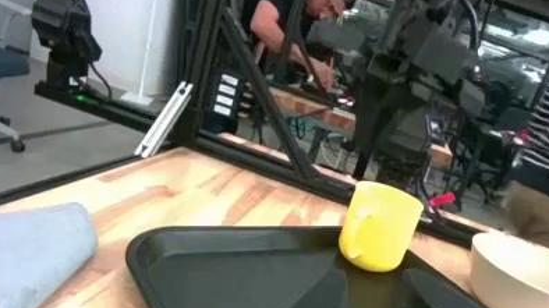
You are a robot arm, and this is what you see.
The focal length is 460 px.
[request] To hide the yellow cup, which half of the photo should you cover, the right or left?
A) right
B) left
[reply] A
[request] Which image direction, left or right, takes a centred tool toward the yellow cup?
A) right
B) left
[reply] A
